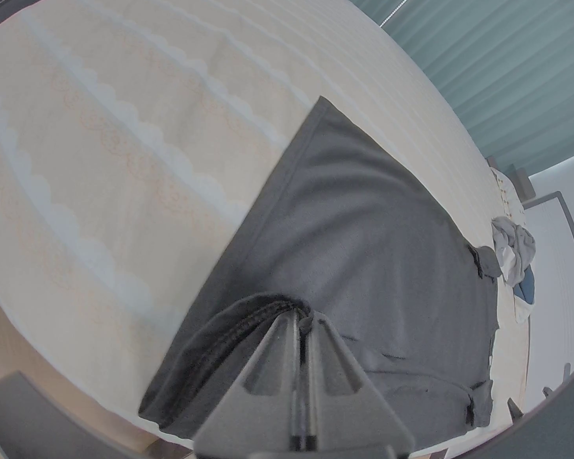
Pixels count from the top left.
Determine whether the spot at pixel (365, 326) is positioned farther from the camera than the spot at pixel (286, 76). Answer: No
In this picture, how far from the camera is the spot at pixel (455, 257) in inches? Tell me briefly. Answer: 10.4 inches or so.
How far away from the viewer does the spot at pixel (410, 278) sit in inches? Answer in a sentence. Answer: That's 7.6 inches.
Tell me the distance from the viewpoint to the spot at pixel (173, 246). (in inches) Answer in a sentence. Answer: I'd estimate 4.4 inches.
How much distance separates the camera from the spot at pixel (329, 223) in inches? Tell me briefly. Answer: Looks like 6.4 inches.
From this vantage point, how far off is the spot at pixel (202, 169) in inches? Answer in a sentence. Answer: The depth is 5.1 inches.
